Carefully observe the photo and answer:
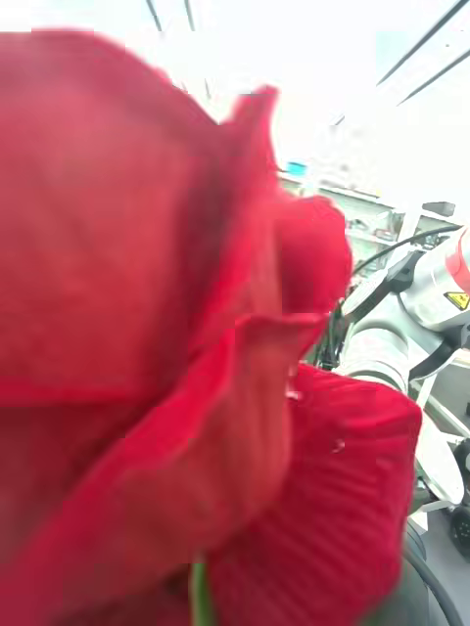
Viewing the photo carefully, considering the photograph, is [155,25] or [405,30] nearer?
[405,30]

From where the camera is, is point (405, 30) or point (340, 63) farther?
point (340, 63)

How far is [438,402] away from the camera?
3121 mm

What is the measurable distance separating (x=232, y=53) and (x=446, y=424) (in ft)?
13.314

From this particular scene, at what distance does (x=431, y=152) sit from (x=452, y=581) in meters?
4.223

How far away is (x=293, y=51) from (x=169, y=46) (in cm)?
144.4

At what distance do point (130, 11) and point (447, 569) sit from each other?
197.58 inches

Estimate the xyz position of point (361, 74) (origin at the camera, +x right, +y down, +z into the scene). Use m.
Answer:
(1.244, -2.305, 3.662)

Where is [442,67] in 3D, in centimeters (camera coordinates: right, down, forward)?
(178.1, -209.4, 323.0)

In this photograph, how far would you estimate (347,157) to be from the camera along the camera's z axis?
4.635 meters

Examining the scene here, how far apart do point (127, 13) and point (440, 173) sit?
3.730 meters

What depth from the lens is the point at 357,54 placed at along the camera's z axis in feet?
11.236

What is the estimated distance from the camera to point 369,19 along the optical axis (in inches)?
118.24

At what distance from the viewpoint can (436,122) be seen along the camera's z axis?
13.061ft

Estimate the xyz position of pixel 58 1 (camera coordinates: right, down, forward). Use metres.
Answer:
(-1.803, -3.235, 3.930)

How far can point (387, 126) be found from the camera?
4357 mm

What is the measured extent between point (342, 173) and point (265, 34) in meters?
1.764

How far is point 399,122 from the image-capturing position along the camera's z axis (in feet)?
13.769

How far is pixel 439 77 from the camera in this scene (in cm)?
335.3

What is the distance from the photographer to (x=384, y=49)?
325.7cm
